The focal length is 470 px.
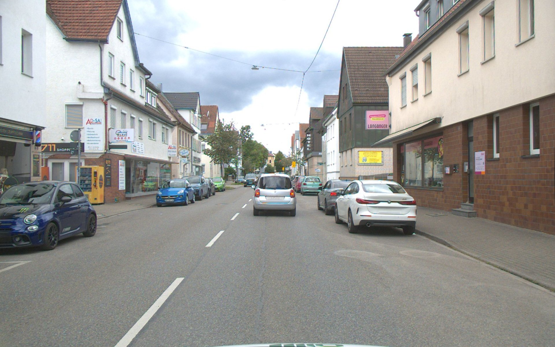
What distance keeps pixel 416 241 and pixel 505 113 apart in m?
5.03

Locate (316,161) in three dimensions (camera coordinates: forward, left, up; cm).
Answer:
(7329, -547, 137)

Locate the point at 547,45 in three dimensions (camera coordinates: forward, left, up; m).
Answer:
(11.17, -6.36, 2.86)

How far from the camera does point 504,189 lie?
13.5 meters

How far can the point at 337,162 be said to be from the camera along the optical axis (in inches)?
1904

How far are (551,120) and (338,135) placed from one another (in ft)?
122

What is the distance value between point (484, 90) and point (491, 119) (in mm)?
900

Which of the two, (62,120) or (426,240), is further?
(62,120)

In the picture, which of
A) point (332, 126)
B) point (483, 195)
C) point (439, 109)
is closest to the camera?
point (483, 195)

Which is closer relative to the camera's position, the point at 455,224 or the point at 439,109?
the point at 455,224

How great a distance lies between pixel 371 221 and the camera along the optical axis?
12149mm

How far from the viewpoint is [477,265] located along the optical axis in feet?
27.7

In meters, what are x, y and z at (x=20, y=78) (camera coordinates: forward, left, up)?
(16.61, 9.31, 3.13)

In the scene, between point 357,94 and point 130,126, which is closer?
point 130,126

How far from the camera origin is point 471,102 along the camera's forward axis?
50.4 ft

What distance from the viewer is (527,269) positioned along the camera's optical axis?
25.7 ft

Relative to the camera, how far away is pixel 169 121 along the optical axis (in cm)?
4111

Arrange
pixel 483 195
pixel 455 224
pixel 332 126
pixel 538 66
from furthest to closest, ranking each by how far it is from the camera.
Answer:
pixel 332 126 → pixel 483 195 → pixel 455 224 → pixel 538 66

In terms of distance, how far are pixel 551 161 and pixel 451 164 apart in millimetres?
6075

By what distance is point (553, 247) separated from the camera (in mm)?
9525

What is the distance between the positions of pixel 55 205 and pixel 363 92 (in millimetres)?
30602

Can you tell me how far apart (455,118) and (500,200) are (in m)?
4.02

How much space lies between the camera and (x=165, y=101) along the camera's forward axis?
51.0 metres
